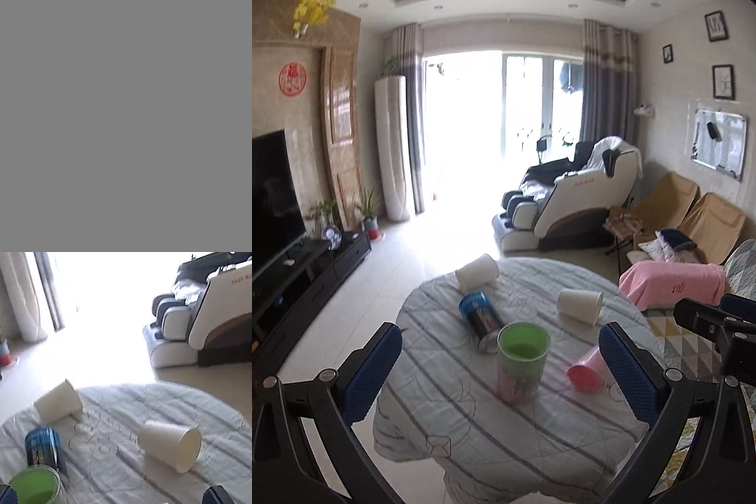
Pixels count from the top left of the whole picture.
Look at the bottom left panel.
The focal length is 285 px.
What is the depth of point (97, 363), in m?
2.241
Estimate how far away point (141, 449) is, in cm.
49.8
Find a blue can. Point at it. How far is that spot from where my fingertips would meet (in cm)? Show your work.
Where the fingertips would meet: pixel (110, 494), depth ≈ 12.9 cm
Blue can: pixel (42, 448), depth ≈ 45.4 cm
Ahead = object depth - fingertip depth = 45.4 - 12.9 = 32.5 cm
Right of the fingertips ≈ -10.7 cm
Down from the fingertips ≈ 1.6 cm
Straight-line distance = √(ahead² + right² + down²) = √(32.5² + (-10.7)² + 1.6²) = 34.3 cm
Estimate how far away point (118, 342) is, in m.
2.470
